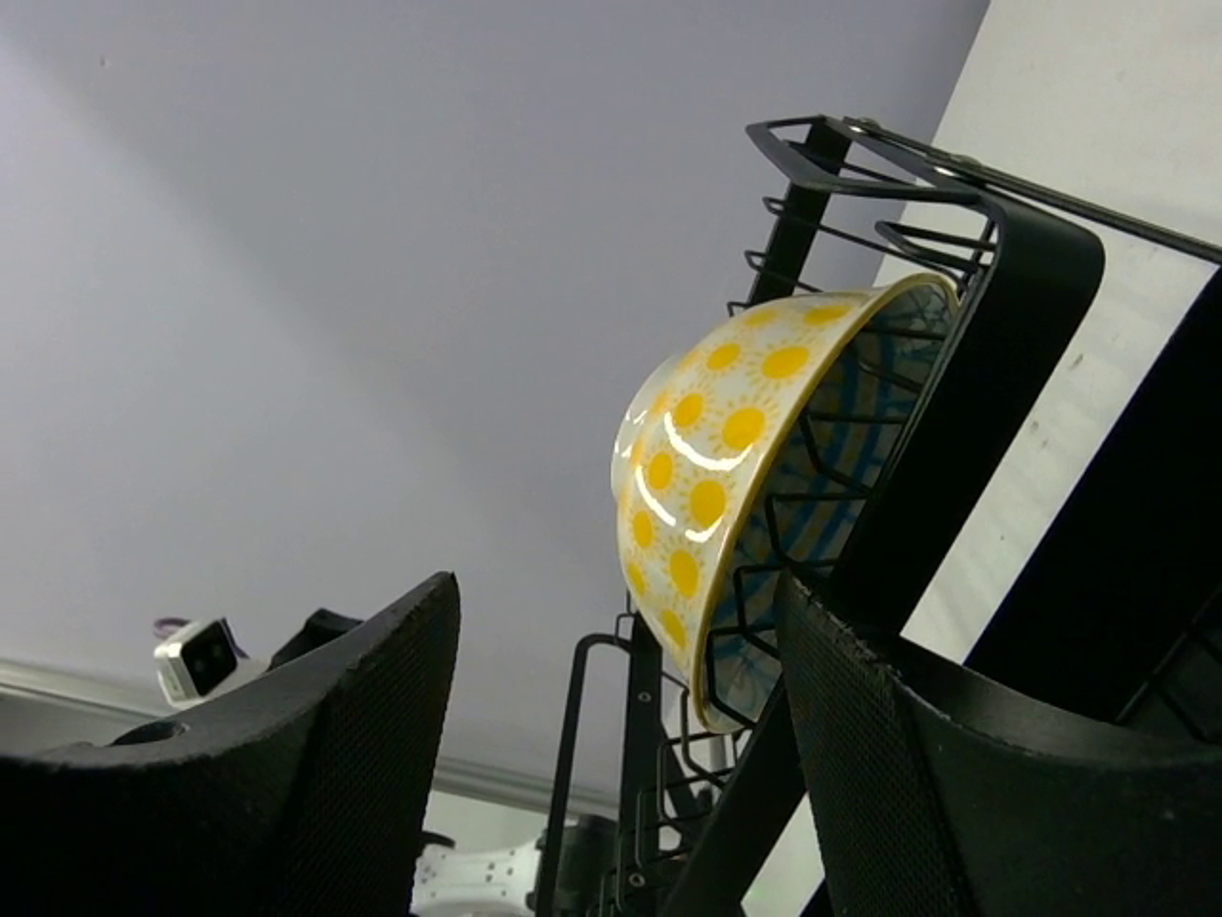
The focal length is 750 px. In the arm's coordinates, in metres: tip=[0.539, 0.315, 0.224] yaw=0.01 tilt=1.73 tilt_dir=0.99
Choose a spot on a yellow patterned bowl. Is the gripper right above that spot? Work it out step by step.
Yellow patterned bowl: pixel (728, 488)
Where the gripper would land: (685, 578)
Offset right in the picture ≈ 0.021 m
Offset up in the picture ≈ -0.002 m
Picture right, in the arm's axes = (cos(yaw), sin(yaw)) = (cos(0.01), sin(0.01)) = (1.000, 0.010)
Picture up, in the arm's axes = (-sin(yaw), cos(yaw)) = (-0.010, 1.000)
Move = offset right × picture right + offset up × picture up = 0.021 × (1.000, 0.010) + (-0.002) × (-0.010, 1.000) = (0.021, -0.002) m
Goal = tip + move = (0.539, 0.315) + (0.021, -0.002) = (0.560, 0.313) m
Distance to move = √(0.021² + (-0.002)²) = 0.021 m
Lined up (within 0.02 m)? 0.021 ≥ 0.02, so no
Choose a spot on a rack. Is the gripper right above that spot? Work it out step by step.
Rack: pixel (999, 371)
Where the gripper would land: (685, 578)
Offset right in the picture ≈ 0.057 m
Offset up in the picture ≈ -0.013 m (measured parallel to the ground, though from here the point appears above the landing spot)
Picture right, in the arm's axes = (cos(yaw), sin(yaw)) = (cos(0.01), sin(0.01)) = (1.000, 0.010)
Picture up, in the arm's axes = (-sin(yaw), cos(yaw)) = (-0.010, 1.000)
Move = offset right × picture right + offset up × picture up = 0.057 × (1.000, 0.010) + (-0.013) × (-0.010, 1.000) = (0.057, -0.012) m
Goal = tip + move = (0.539, 0.315) + (0.057, -0.012) = (0.596, 0.303) m
Distance to move = √(0.057² + (-0.012)²) = 0.058 m
Lined up (within 0.02 m)? 0.058 ≥ 0.02, so no
